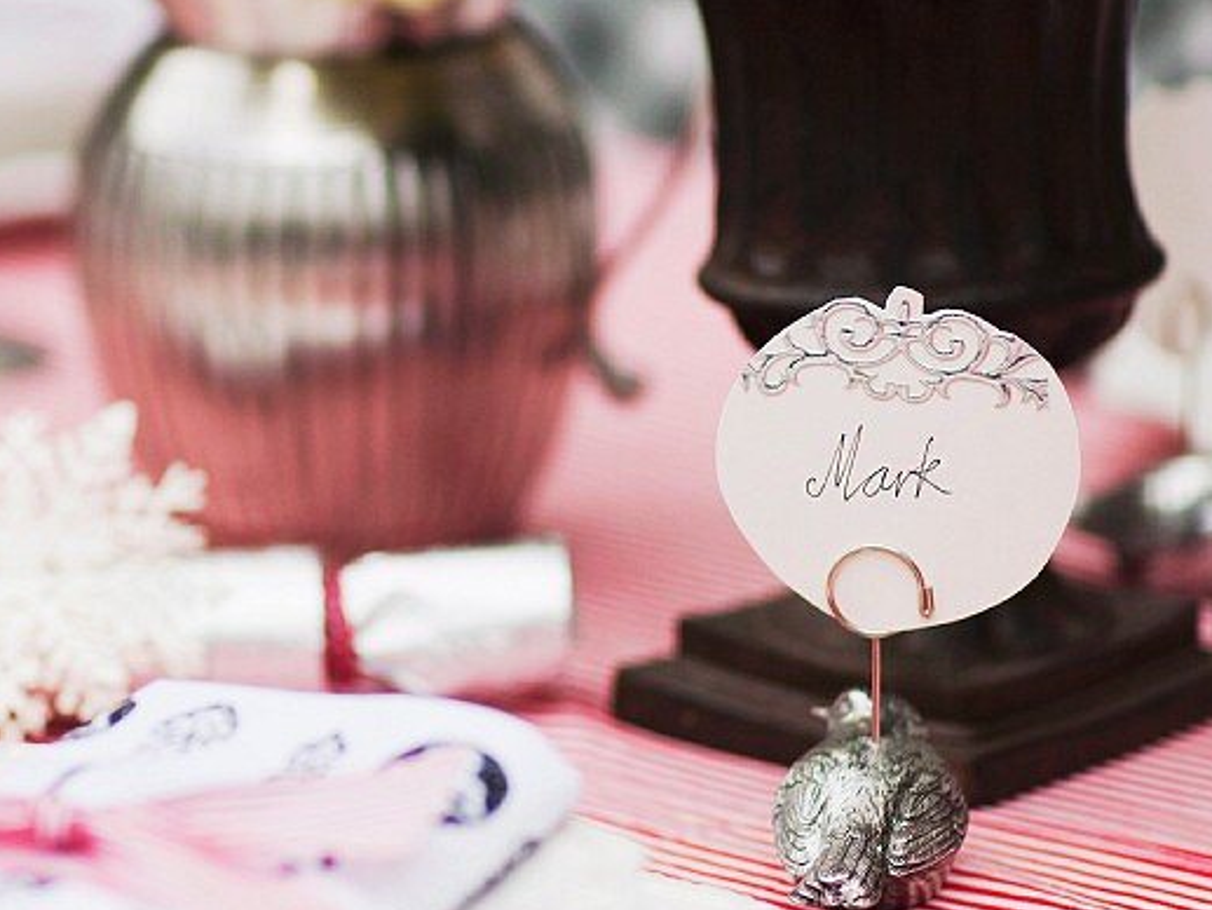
Prompt: What's the distance to the place card located at (899, 460) from the camera position? No need to be exact.
Response: 97 cm

Prompt: Length of the straight line joining the silver ribbed vase located at (338, 252) and the place card located at (899, 460)? No need to be exact.
Response: 22 cm

Prompt: What depth does the camera see the silver ribbed vase located at (338, 252) at? No need to be exact.
Response: 115 cm

Prompt: From where the camera is, is the point at (971, 664) the more distant one compared to the point at (87, 887)?
Response: yes

Prompt: Report the depth value at the point at (252, 137). No need to be exact.
Response: 116 cm

